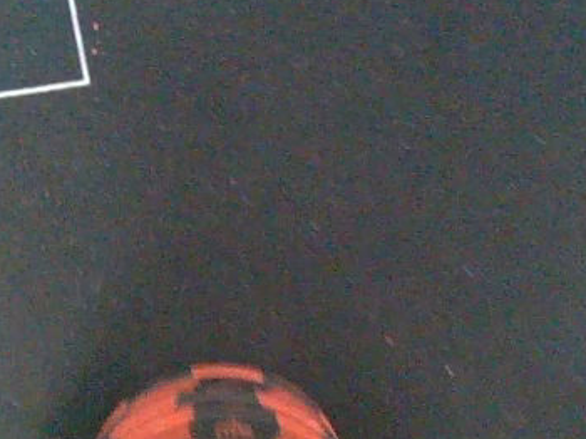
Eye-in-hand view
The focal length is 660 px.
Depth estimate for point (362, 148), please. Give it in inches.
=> Estimated at 3.9 in.
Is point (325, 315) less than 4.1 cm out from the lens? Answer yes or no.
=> No
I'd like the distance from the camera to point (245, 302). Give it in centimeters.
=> The depth is 9.8 cm.
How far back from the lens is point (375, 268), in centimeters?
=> I'd say 10.1 cm.
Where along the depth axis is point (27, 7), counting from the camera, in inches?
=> 3.5 in from the camera.
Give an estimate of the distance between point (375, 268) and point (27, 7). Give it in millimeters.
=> Just about 62 mm.
